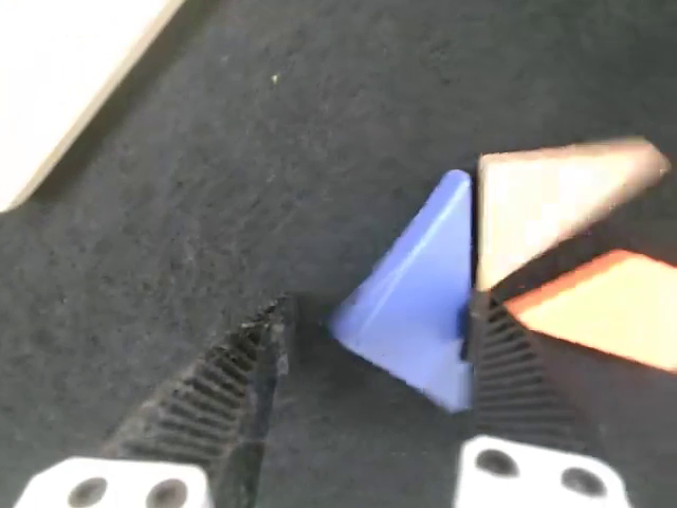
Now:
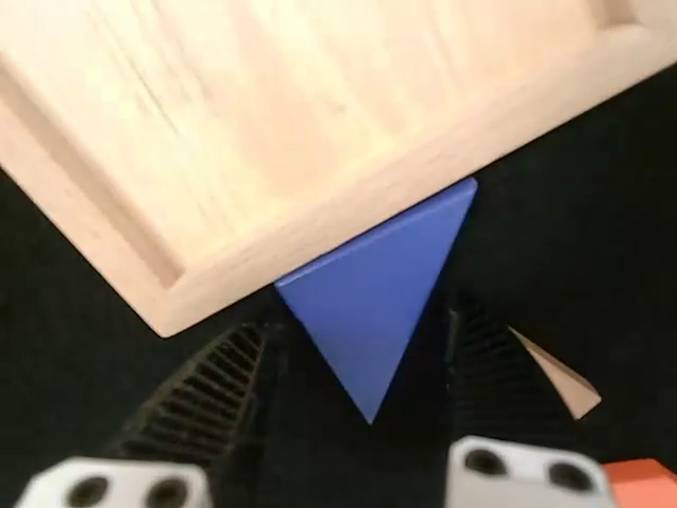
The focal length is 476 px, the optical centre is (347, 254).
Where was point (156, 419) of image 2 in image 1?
on the gripper
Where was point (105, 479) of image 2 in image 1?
on the gripper
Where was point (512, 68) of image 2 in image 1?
out of view
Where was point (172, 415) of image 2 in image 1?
on the gripper
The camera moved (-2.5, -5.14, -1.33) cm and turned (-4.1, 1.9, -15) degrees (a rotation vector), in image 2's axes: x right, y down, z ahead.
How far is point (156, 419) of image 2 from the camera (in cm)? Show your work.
Same point in image 1: it moves with the camera, so can't triangulate
Depth ≈ 8.7 cm
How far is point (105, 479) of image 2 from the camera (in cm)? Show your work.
Same point in image 1: it moves with the camera, so can't triangulate
Depth ≈ 7.5 cm
